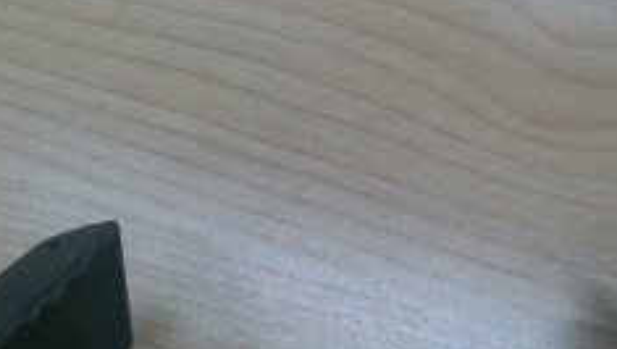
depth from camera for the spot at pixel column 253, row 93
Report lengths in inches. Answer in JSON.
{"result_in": 5.0}

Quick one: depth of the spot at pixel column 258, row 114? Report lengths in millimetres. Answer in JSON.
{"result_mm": 125}

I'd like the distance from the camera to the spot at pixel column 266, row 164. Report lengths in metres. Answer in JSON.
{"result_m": 0.118}

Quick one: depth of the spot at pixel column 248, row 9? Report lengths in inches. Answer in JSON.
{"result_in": 5.5}

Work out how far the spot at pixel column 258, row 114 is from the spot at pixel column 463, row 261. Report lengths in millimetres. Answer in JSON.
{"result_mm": 53}

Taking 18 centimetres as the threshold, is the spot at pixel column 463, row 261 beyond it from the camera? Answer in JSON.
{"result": false}

